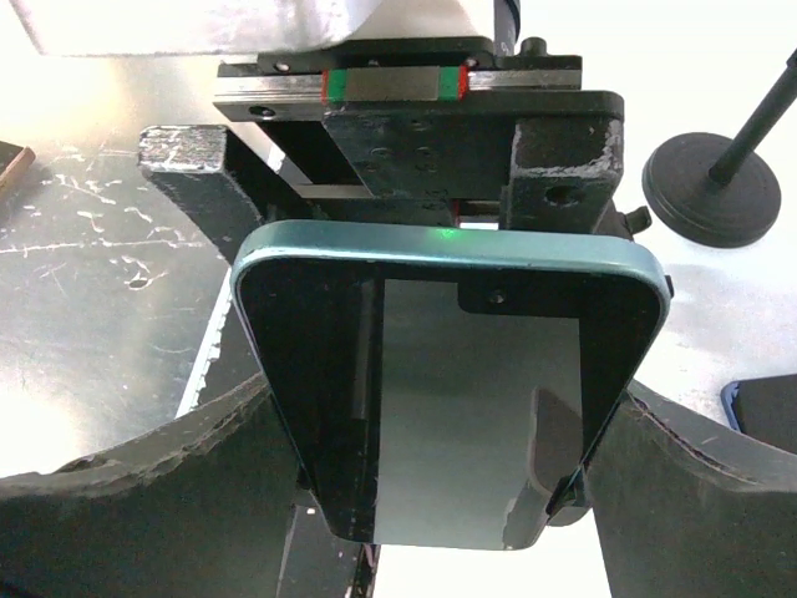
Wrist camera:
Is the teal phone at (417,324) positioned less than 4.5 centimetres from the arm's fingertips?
no

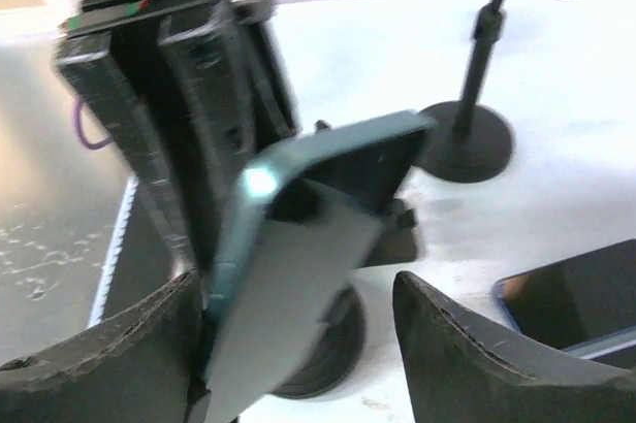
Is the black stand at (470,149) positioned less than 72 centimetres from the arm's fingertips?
yes

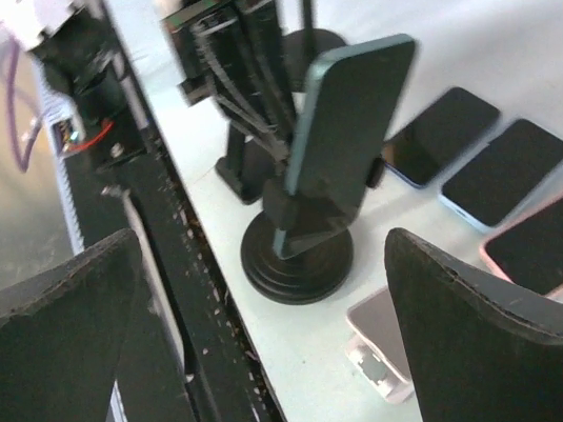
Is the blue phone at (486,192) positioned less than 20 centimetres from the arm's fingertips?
no

